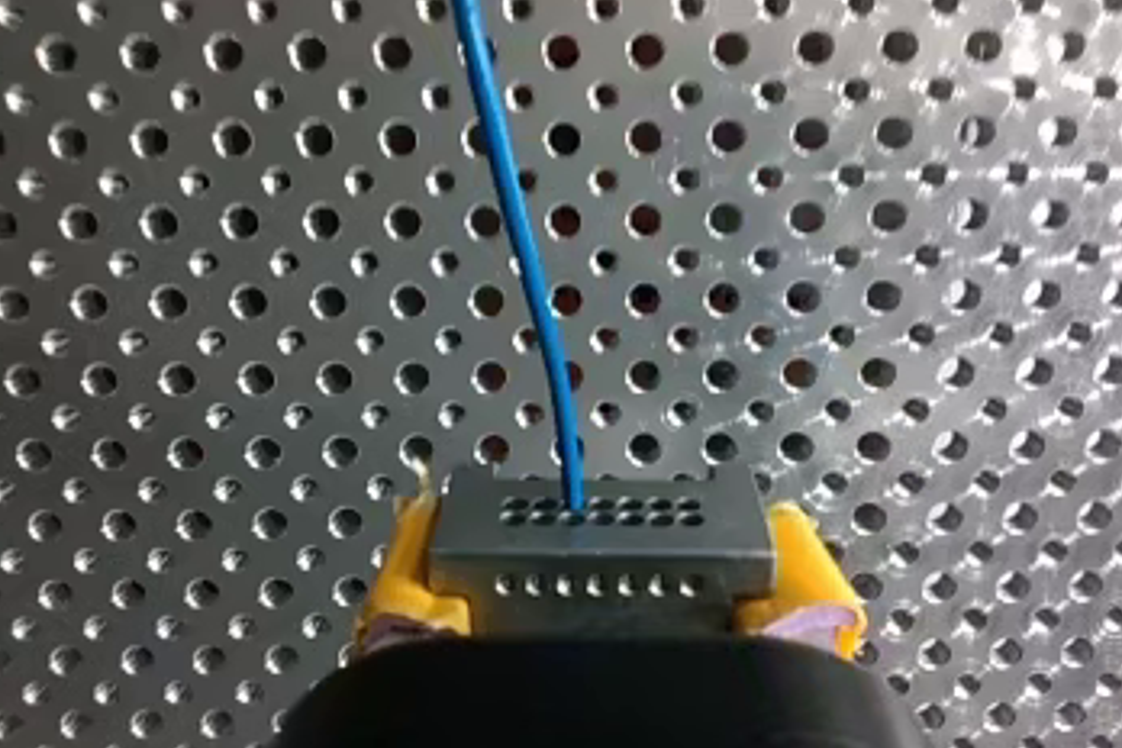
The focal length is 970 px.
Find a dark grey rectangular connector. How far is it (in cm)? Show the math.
Position in the image: (643, 565)
Opposite edges: (433, 551), (772, 551)
Size in pixels = 772 - 433 = 339 px
True size ≈ 4.0 cm
Depth = focal length × true size / size in pixels = 970 × 4.0 / 339 = 11.4 cm
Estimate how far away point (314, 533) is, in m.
0.262
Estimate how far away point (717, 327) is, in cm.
24.8
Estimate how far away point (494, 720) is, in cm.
7.7
